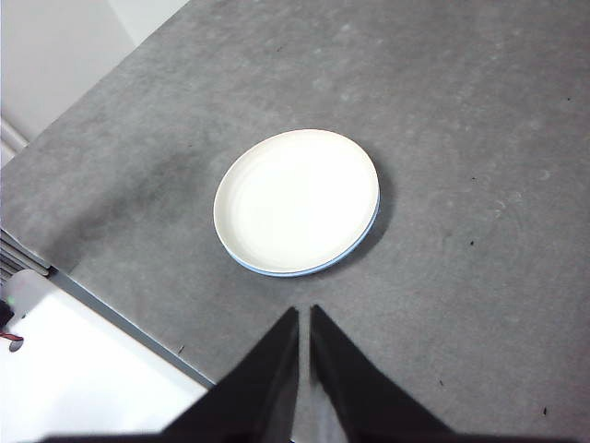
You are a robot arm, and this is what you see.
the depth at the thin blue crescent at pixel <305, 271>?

Its depth is about 44.0 cm.

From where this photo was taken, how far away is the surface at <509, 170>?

It's roughly 47.3 cm from the lens.

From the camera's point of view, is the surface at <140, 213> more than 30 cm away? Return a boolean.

true

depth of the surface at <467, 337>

Estimated at 38.5 cm.

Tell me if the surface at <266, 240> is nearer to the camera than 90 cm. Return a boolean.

true

